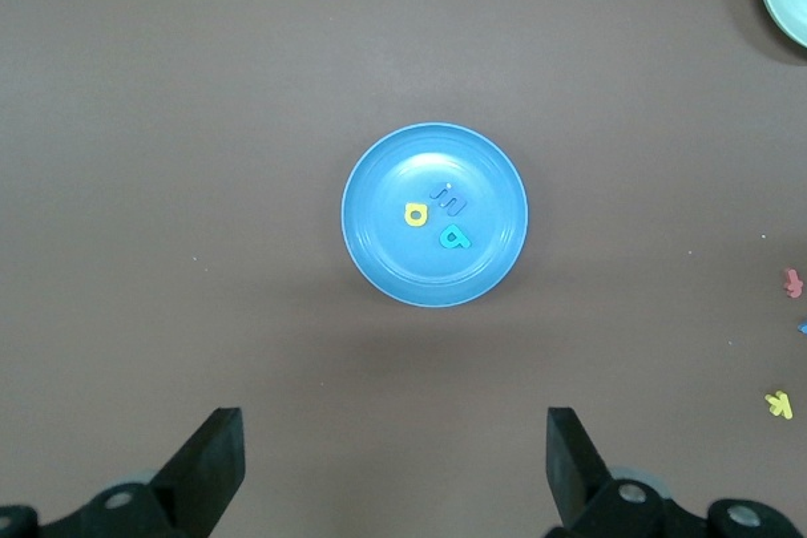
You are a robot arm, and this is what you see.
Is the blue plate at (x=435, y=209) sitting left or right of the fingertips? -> Confirmed: right.
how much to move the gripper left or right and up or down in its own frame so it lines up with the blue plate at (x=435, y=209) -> You'd move 0.6 inches right and 1.7 inches up.
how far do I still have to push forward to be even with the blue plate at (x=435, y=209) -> 15.8 inches along the approach axis.
